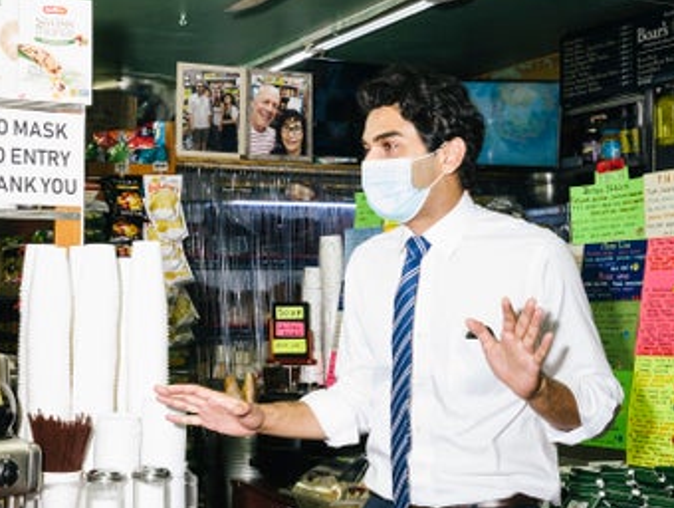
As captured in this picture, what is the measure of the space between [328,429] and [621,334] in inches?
48.3

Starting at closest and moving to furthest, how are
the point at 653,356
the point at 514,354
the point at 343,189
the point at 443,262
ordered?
the point at 514,354
the point at 443,262
the point at 653,356
the point at 343,189

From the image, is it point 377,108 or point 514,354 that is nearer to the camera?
point 514,354

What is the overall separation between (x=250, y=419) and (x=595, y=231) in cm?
153

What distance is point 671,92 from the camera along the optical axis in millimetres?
6293

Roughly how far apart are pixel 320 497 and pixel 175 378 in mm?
1363

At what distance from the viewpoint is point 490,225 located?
2.54 m

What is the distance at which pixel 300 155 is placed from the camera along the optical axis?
17.0 ft

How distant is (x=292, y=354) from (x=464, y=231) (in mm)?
2279

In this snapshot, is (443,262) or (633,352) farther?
(633,352)

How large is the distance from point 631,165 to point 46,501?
457 cm

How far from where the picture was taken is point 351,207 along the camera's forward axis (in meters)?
5.37

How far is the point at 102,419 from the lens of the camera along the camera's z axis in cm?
278

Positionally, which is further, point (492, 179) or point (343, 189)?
point (492, 179)

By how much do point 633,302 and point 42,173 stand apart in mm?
1855

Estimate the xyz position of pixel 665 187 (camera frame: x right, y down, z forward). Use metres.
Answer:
(0.96, -0.20, 3.28)

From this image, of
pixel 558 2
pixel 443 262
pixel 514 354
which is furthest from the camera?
pixel 558 2

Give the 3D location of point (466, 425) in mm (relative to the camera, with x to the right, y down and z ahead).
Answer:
(280, 376, 2375)

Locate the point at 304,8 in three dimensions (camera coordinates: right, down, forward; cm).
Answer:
(-20, -149, 646)

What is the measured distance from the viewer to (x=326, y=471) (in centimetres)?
397

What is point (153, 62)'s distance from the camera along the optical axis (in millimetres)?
7760

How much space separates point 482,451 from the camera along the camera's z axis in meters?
2.35

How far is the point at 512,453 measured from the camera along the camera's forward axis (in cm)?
236
